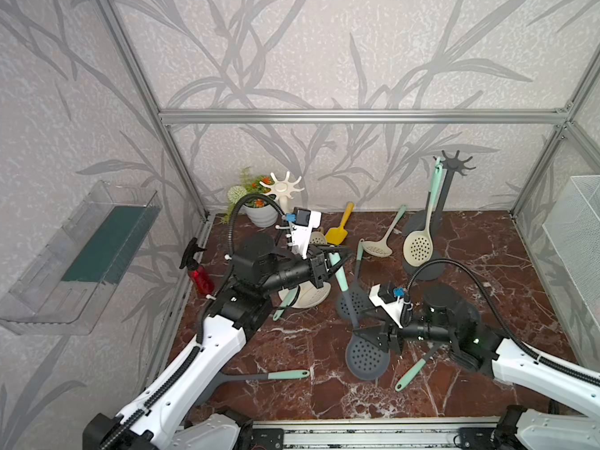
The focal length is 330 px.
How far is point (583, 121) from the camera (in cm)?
93.5
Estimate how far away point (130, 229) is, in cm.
68.6
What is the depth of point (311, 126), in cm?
100.7
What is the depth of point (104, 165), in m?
0.785
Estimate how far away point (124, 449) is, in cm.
43.4
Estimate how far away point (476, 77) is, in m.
0.899
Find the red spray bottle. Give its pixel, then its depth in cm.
(197, 271), 94.6 cm
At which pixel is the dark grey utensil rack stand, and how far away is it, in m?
(432, 268), 0.628 m
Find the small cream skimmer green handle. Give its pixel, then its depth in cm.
(381, 247), 110.9 cm
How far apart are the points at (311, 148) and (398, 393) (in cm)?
76.6
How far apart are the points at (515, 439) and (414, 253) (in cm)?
49.5
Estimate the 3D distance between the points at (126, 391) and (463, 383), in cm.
86.2
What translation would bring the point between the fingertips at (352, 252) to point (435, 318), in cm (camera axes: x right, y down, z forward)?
14.6, 11.5, -7.6
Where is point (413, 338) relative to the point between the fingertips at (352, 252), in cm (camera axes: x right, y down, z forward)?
11.7, 16.7, -2.2
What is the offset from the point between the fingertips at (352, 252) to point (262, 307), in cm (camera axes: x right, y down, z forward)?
-15.4, 8.9, -11.4
